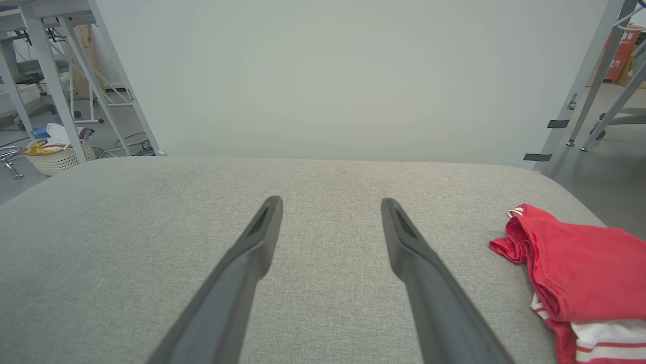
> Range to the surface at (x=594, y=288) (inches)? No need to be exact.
9 inches
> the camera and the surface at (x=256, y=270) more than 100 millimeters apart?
No
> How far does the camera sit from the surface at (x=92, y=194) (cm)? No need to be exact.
44 centimeters
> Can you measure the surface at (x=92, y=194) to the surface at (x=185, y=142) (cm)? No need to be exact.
42 centimeters
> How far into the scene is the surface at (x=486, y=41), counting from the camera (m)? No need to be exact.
0.51 meters
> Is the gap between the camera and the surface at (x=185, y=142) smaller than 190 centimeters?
Yes
